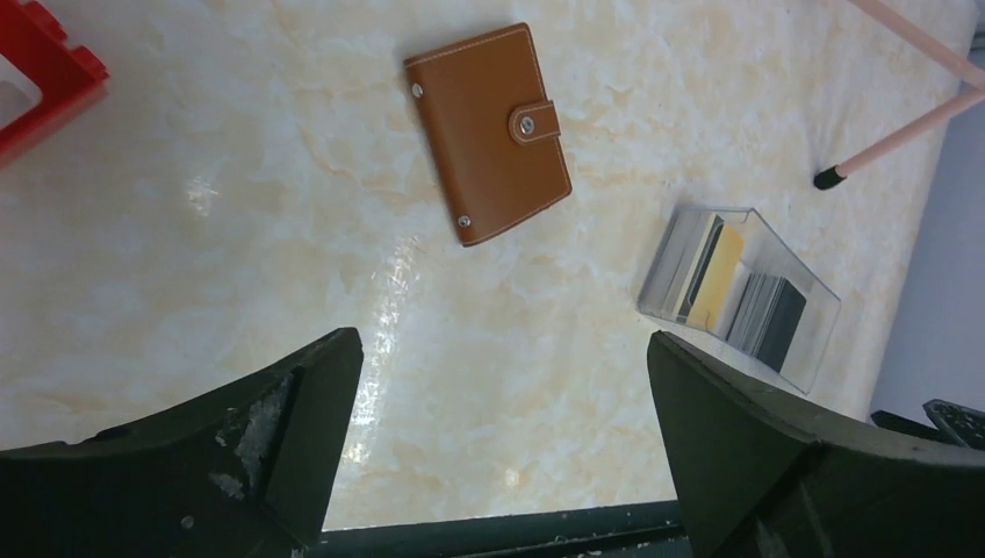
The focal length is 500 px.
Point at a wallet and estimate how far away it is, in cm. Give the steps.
Position in the image: (487, 113)
Opposite edges: (464, 41), (521, 221)
Size in the image = √((521 − 464)² + (221 − 41)²) = 189 px
True size ≈ 10.2 cm
Depth = focal length × true size / size in the image = 500 × 10.2 / 189 = 27.0 cm
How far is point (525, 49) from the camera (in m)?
0.280
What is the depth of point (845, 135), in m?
0.544
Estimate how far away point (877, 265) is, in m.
0.659
